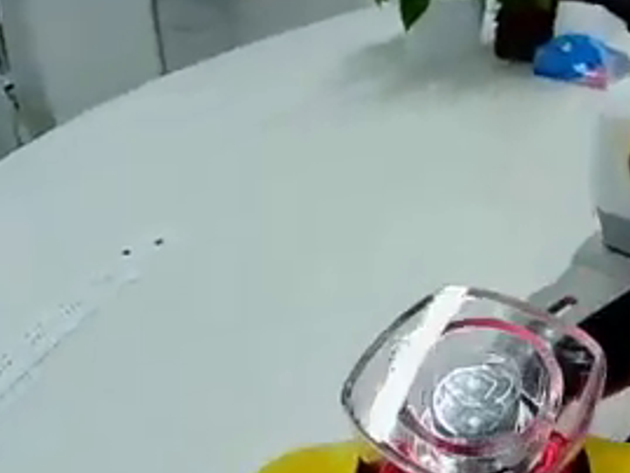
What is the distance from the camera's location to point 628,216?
5.15 inches

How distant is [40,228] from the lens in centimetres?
51.2

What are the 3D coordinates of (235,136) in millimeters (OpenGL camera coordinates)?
(-107, 126, -629)

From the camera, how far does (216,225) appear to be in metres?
0.452

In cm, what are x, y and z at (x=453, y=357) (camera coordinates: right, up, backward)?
(2.5, -2.2, -8.6)

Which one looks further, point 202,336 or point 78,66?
point 78,66

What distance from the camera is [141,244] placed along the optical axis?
0.447 m

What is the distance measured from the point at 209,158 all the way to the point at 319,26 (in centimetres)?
78.9

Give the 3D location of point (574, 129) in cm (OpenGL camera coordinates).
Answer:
(30.5, 13.0, -52.2)

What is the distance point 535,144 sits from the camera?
500mm

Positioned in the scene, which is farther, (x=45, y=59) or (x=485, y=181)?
(x=45, y=59)

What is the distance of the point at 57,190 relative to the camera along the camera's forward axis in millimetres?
592

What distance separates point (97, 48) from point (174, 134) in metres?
2.154

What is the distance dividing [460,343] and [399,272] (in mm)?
271

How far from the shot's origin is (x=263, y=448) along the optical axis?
9.98 inches

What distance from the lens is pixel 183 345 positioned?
330mm

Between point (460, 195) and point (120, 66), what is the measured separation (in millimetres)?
2637

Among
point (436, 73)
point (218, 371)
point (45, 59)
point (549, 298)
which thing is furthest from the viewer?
point (45, 59)

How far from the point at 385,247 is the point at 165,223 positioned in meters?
0.221

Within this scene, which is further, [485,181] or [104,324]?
[485,181]

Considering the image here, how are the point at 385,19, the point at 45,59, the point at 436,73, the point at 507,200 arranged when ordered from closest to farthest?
the point at 507,200
the point at 436,73
the point at 385,19
the point at 45,59

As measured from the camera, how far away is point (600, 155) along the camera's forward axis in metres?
0.128

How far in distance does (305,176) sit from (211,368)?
25.1 centimetres
